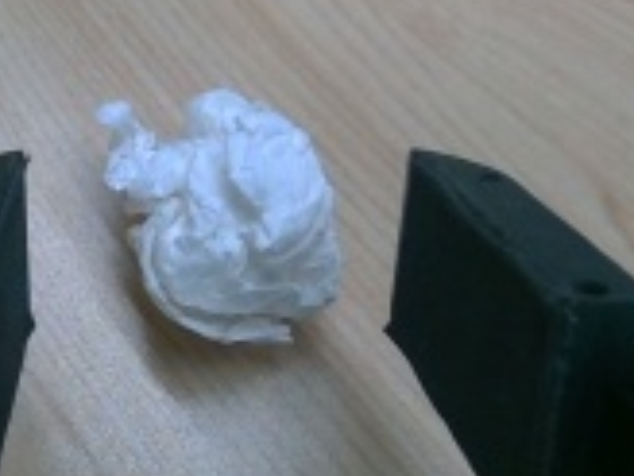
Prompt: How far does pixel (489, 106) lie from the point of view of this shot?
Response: 16.6 cm

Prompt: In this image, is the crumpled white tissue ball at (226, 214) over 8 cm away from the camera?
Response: yes

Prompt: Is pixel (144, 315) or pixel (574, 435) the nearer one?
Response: pixel (574, 435)

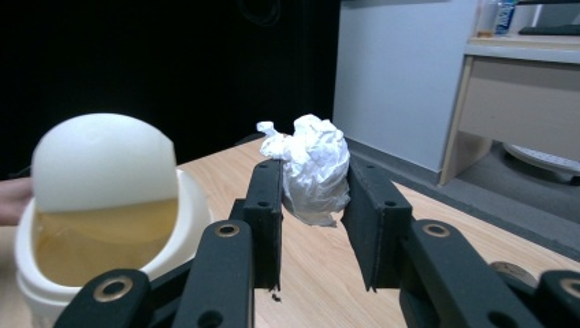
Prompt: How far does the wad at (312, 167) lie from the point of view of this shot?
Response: 9.1 cm

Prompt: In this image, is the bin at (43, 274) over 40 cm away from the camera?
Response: no

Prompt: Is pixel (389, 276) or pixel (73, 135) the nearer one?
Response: pixel (389, 276)

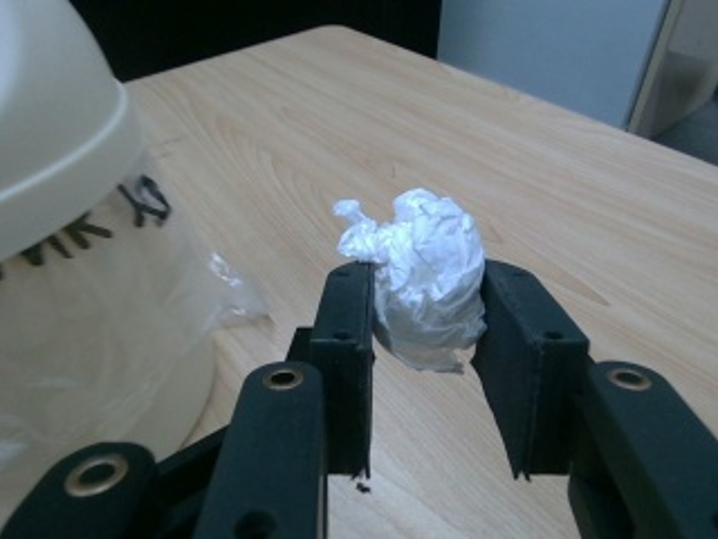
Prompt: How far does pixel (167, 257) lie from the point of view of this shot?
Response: 16.8 cm

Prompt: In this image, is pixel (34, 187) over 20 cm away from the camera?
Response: no

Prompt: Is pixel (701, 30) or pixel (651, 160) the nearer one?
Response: pixel (651, 160)

